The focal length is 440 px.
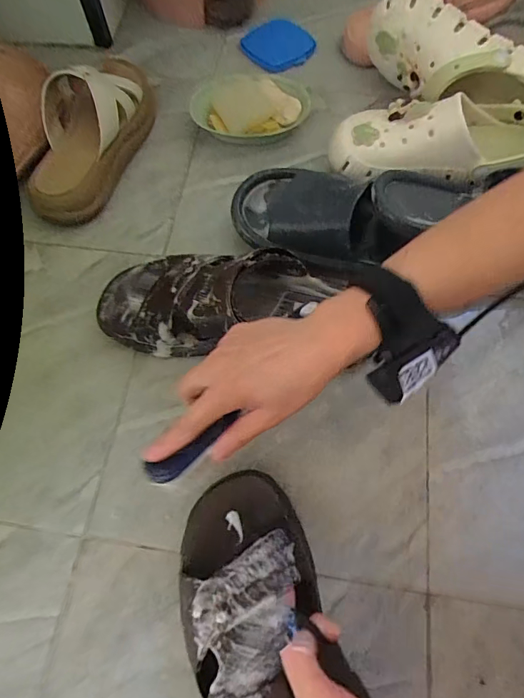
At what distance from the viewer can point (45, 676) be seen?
35.2cm

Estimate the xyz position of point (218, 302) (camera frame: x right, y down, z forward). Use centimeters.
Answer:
(-3.7, -4.0, 37.0)

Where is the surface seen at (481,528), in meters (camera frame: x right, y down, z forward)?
(0.196, 0.160, 0.390)

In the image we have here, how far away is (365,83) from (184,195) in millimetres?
309

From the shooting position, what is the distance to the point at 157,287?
428 millimetres

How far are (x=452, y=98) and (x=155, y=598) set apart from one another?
581mm

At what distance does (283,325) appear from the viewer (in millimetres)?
329

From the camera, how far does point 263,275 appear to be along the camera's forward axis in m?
0.459

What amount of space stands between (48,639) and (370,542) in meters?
0.282

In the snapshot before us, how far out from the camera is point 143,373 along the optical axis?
45.2 centimetres

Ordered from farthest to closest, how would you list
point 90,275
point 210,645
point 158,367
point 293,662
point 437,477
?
point 90,275 → point 158,367 → point 437,477 → point 210,645 → point 293,662

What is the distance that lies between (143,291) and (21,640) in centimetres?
32.6

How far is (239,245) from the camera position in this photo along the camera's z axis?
523 mm

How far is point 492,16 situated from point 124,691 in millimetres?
888

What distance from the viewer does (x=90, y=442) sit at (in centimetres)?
42.6

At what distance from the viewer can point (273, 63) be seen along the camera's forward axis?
0.636 m

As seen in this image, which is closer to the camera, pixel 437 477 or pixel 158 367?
pixel 437 477

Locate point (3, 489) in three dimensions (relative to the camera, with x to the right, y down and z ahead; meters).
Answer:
(-0.241, 0.131, 0.407)

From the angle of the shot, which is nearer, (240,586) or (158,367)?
(240,586)

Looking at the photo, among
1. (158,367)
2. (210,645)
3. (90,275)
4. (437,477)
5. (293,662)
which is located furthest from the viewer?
(90,275)

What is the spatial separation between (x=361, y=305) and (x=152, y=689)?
0.339 m

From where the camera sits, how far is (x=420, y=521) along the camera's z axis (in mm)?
390

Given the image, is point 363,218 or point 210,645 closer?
point 210,645
